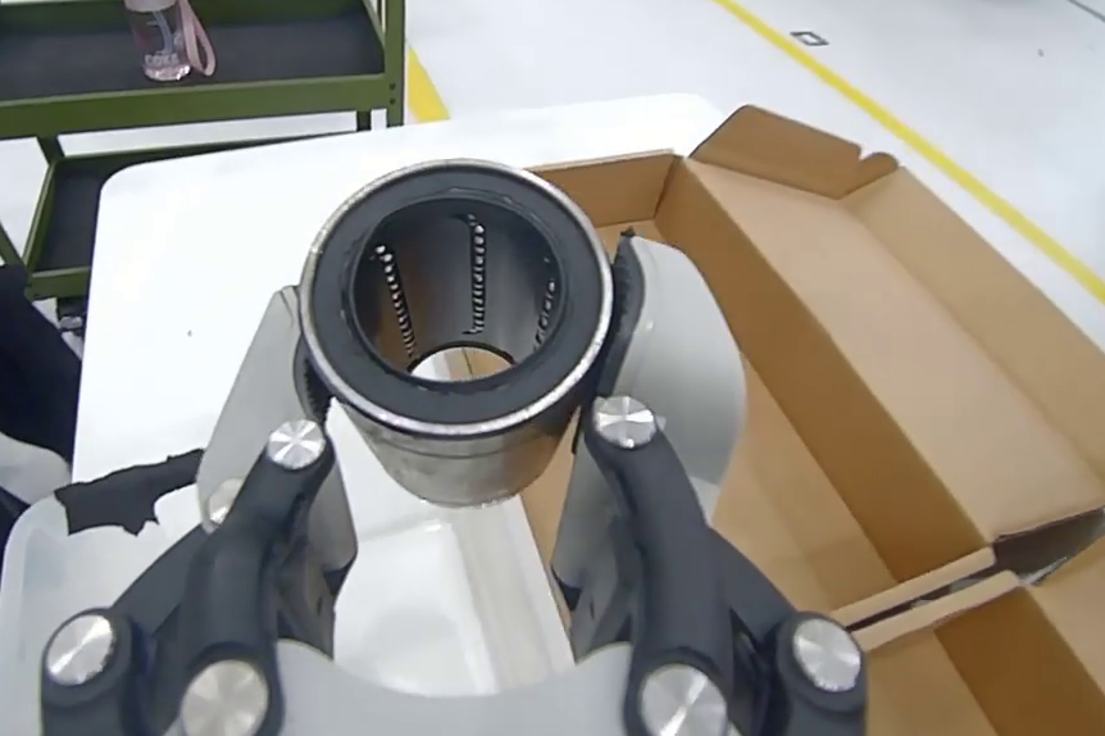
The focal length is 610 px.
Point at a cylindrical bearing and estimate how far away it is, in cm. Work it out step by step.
Position in the image: (454, 419)
Edge pixels: (345, 409), (594, 228)
Size in the image = sqrt((594 - 345)^2 + (409 - 228)^2) = 308 px
Actual size ≈ 5.4 cm
Distance = focal length * actual size / size in the image = 610 * 5.4 / 308 = 10.7 cm
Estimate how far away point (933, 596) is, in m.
0.26
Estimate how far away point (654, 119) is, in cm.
61.2
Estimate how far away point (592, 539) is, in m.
0.09
